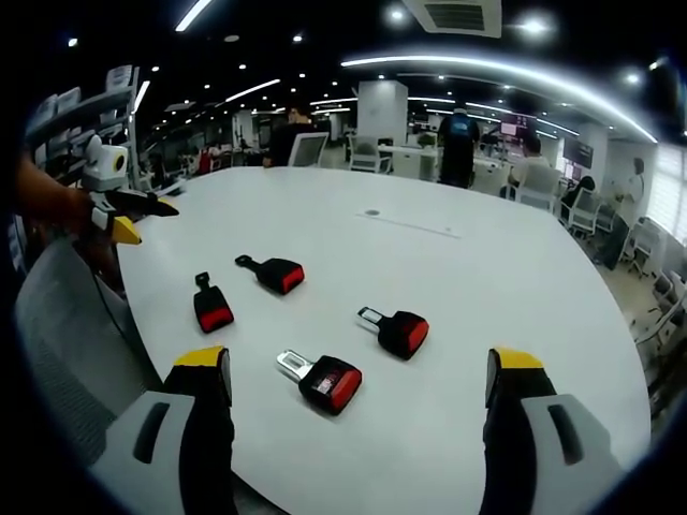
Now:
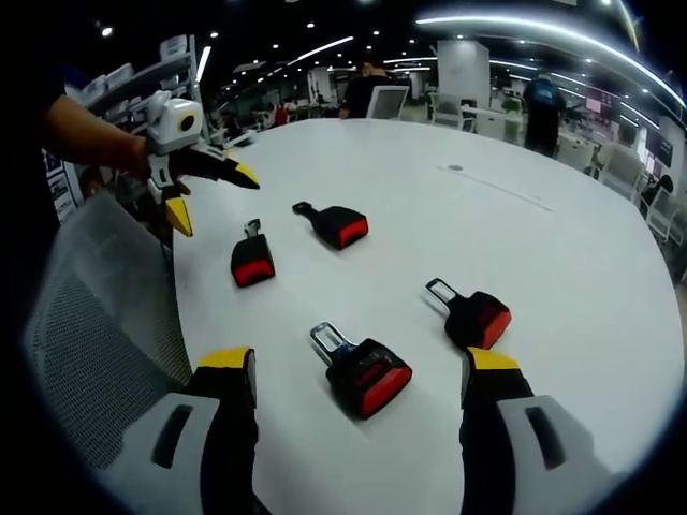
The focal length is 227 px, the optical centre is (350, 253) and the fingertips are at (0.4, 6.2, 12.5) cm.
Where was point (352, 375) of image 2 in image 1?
[319, 382]
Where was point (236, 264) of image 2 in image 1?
[200, 313]
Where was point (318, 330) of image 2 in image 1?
[282, 357]
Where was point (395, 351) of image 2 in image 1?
[346, 361]
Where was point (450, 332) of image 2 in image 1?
[382, 343]
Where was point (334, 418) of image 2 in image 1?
[308, 420]
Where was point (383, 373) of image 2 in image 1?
[342, 377]
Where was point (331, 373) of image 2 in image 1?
[301, 385]
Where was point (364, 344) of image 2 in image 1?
[321, 360]
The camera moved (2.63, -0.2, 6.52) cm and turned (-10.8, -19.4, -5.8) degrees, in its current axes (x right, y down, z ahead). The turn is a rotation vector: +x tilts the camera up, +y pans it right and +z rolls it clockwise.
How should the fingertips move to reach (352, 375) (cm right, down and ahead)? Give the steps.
Same point in image 1: (319, 382)
Lens distortion: too large to triangulate
Estimated depth ≈ 14.1 cm
Right of the camera ≈ 0.2 cm
Down from the camera ≈ 8.5 cm
Offset = (right, down, depth) - fingertips = (0.2, 8.5, 14.1) - (0.4, 6.2, 12.5) = (-0.2, 2.3, 1.6) cm
Between the fingers? no
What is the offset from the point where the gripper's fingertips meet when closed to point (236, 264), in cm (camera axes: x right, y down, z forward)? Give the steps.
Same point in image 1: (200, 313)
Lens distortion: too large to triangulate
Estimated depth ≈ 24.9 cm
Right of the camera ≈ -13.7 cm
Down from the camera ≈ 1.4 cm
Offset = (right, down, depth) - fingertips = (-13.7, 1.4, 24.9) - (0.4, 6.2, 12.5) = (-14.1, -4.8, 12.4) cm
Between the fingers? no
